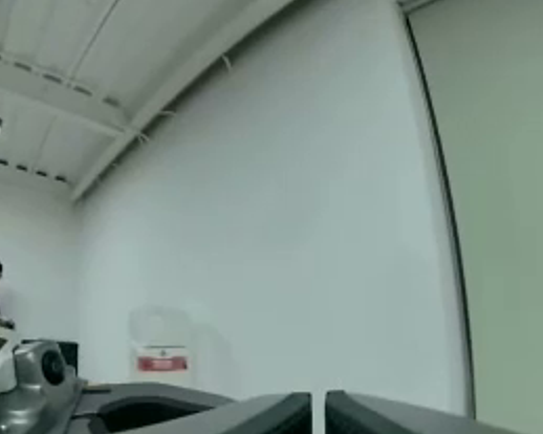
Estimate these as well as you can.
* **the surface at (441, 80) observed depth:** 0.986 metres
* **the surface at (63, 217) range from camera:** 3.538 metres
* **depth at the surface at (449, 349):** 0.675 metres
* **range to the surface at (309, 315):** 0.986 metres
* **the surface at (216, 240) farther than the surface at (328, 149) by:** 0.347 metres
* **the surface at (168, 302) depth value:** 1.647 metres
